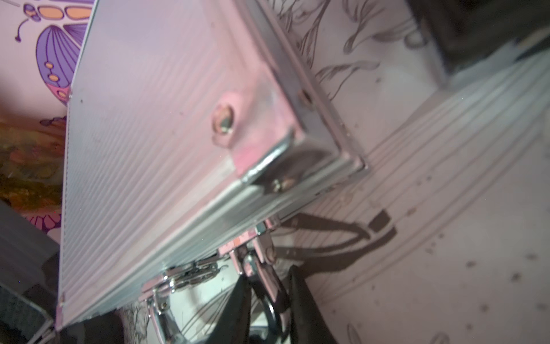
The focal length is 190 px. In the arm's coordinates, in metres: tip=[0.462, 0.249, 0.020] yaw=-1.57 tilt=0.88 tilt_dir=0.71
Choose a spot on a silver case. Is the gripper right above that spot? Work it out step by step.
Silver case: pixel (149, 133)
Going straight down, the gripper lands at: (271, 278)
Offset right in the image ≈ -0.022 m
Offset up in the image ≈ 0.060 m
Image right, in the arm's axes = (cos(yaw), sin(yaw)) = (cos(-1.57), sin(-1.57)) = (0.001, -1.000)
Image up, in the arm's axes = (-sin(yaw), cos(yaw)) = (1.000, 0.001)
Move = offset right × image right + offset up × image up = -0.022 × (0.001, -1.000) + 0.060 × (1.000, 0.001) = (0.060, 0.022) m
New position = tip + move = (0.462, 0.249) + (0.060, 0.022) = (0.522, 0.271) m
Length of the move = √(0.060² + 0.022²) = 0.064 m
Lined up (within 0.02 m)? 0.064 ≥ 0.02, so no
